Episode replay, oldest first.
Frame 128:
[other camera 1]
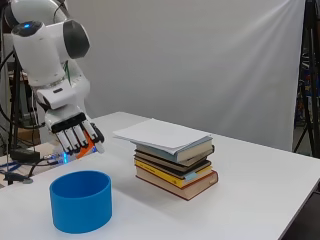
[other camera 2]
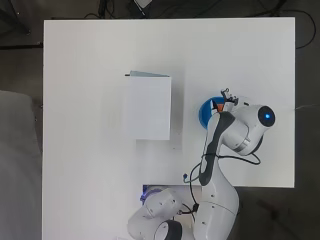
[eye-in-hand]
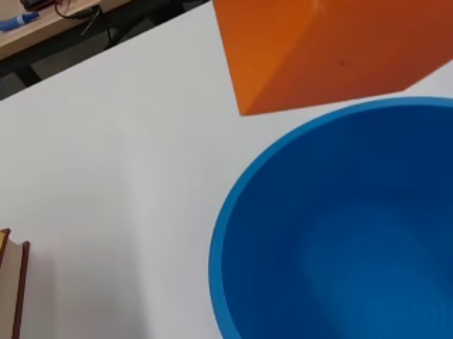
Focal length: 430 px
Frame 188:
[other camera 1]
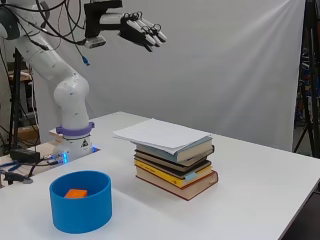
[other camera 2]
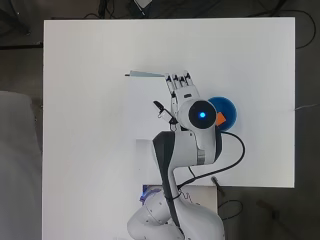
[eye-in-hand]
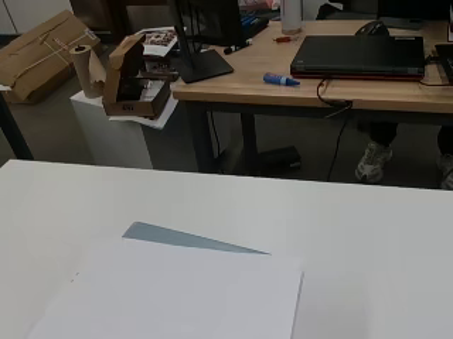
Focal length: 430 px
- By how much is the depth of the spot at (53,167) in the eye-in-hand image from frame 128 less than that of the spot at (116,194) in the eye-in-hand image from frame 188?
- 307 mm
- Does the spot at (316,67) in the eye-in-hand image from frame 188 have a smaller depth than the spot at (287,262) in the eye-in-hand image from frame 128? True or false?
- false
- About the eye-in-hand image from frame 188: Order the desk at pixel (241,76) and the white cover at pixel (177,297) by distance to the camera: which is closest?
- the white cover
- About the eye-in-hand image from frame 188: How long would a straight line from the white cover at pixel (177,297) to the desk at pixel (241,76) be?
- approx. 1052 mm
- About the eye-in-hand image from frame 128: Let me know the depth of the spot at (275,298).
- approx. 253 mm
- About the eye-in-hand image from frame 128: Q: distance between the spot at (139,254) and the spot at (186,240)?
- approx. 41 mm
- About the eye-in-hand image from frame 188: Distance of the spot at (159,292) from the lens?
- approx. 380 mm
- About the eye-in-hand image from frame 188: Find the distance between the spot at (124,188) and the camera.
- approx. 777 mm
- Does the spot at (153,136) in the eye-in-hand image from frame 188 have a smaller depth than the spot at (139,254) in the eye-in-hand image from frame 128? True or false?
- false
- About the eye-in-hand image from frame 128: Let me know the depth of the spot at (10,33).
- approx. 1063 mm
